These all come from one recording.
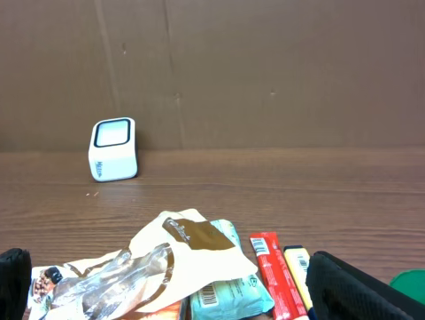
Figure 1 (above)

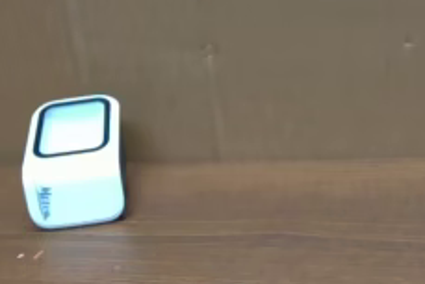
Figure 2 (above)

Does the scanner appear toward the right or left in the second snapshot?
left
